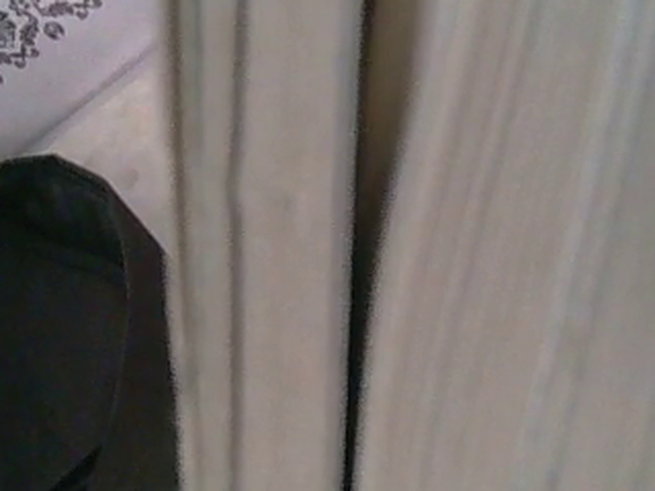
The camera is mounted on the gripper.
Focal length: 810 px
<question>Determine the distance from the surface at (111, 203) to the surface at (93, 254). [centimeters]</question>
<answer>Somewhere around 7.2cm.</answer>
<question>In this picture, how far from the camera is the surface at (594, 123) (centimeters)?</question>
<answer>That's 4.8cm.</answer>
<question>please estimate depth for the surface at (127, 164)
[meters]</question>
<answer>The camera is 0.558m from the surface at (127, 164).</answer>
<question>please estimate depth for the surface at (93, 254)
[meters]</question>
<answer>0.437m, roughly.</answer>
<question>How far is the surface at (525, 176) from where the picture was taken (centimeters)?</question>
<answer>The surface at (525, 176) sits about 4.9cm away.</answer>
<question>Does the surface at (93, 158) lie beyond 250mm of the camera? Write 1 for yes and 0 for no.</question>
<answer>1</answer>
